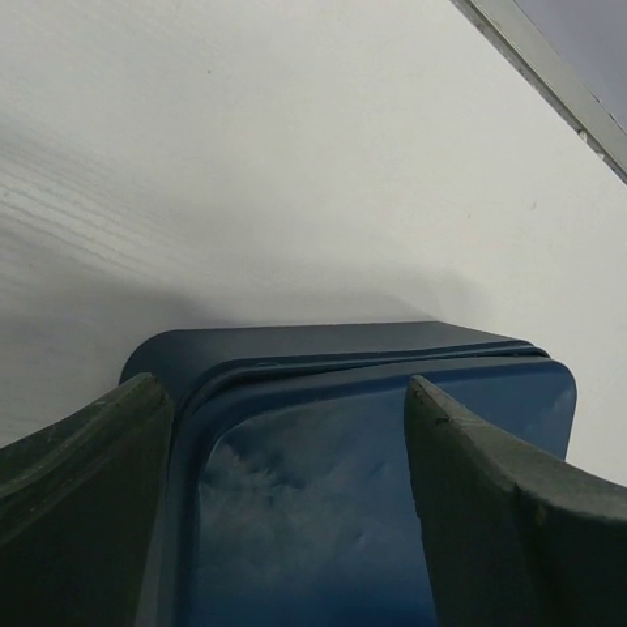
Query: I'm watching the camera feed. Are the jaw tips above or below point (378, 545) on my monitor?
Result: above
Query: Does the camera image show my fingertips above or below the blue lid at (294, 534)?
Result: above
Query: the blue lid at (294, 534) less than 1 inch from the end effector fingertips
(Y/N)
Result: N
